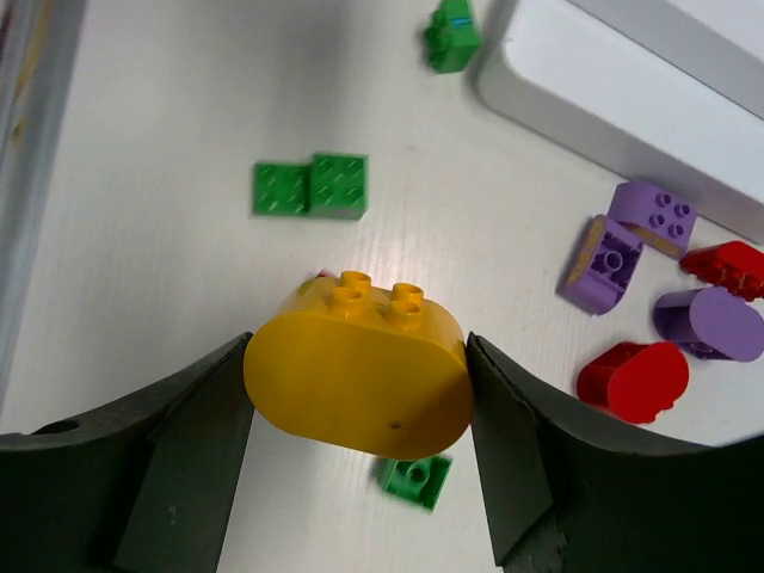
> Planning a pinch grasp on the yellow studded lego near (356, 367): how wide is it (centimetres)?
It's about 5.9 centimetres across.
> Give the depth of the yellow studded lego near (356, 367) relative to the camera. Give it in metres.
Approximately 0.123 metres.
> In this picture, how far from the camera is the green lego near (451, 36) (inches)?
Its depth is about 11.2 inches.
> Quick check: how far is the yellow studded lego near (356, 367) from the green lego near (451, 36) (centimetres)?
The distance is about 24.4 centimetres.
